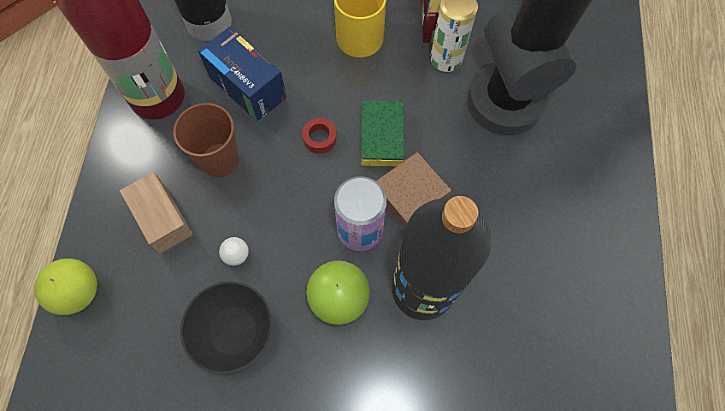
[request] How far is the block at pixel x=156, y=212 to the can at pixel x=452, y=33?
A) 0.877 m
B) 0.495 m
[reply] B
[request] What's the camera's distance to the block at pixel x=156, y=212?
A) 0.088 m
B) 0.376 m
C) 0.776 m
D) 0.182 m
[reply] C
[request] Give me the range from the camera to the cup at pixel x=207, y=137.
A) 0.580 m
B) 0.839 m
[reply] B
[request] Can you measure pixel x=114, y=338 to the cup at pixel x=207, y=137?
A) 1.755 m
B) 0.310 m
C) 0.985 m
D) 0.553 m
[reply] B
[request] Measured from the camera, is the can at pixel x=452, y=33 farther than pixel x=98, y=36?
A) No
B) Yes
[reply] B
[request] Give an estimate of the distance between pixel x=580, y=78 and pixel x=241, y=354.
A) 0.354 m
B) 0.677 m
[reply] B
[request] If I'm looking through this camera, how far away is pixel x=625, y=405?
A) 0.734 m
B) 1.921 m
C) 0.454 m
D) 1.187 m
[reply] A
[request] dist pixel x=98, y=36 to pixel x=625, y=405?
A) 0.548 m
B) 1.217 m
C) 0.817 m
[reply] C
